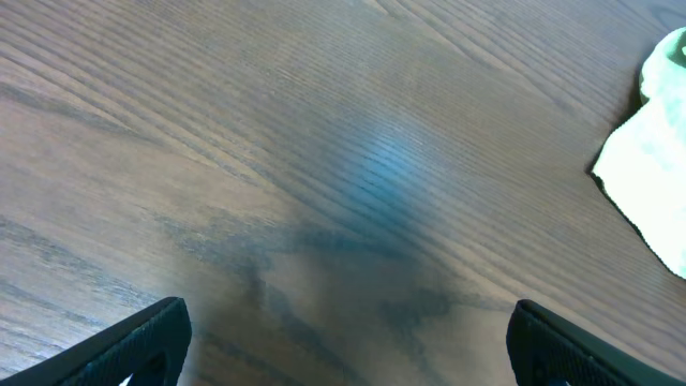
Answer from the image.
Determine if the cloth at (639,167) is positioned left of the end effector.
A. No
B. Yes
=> A. No
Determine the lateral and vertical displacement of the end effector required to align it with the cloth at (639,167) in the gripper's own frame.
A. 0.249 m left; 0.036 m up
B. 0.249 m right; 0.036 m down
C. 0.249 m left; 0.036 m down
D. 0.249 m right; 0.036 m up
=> B. 0.249 m right; 0.036 m down
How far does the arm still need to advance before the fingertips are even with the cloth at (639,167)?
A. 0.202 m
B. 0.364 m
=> A. 0.202 m
